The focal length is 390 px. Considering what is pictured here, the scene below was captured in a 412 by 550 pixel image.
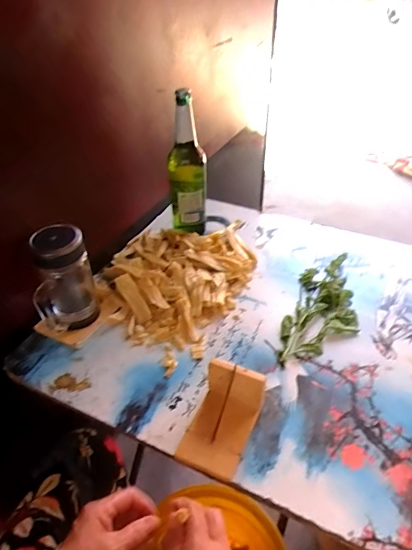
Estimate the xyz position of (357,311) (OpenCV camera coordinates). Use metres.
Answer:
(0.258, 0.063, 0.661)

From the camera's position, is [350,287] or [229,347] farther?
[350,287]

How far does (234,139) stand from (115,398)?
0.994 m

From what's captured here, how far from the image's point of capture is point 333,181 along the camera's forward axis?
2204 millimetres

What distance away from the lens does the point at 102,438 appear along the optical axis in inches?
23.71

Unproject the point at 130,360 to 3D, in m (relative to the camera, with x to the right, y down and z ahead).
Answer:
(-0.118, 0.134, 0.609)

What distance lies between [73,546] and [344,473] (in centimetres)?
30.4

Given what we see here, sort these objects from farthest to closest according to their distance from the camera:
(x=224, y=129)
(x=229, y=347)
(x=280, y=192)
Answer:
1. (x=280, y=192)
2. (x=224, y=129)
3. (x=229, y=347)

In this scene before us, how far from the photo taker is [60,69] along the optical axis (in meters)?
0.593

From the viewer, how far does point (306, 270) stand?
744 millimetres

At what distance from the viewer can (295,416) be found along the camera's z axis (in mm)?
519

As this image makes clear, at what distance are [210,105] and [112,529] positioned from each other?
1015mm

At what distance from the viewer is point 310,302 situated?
67.0 centimetres

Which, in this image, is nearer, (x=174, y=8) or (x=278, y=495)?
(x=278, y=495)

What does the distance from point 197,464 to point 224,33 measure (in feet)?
3.536

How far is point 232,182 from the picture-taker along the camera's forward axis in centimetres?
142.6

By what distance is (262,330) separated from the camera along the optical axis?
25.12 inches

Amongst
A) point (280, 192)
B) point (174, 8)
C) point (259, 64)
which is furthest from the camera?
point (280, 192)

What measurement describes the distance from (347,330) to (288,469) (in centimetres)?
25.3

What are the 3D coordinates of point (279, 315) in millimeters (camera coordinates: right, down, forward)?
(125, 68, 663)

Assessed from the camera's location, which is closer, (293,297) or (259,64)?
(293,297)

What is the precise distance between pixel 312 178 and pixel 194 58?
144.0 cm

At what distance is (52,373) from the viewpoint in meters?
0.596
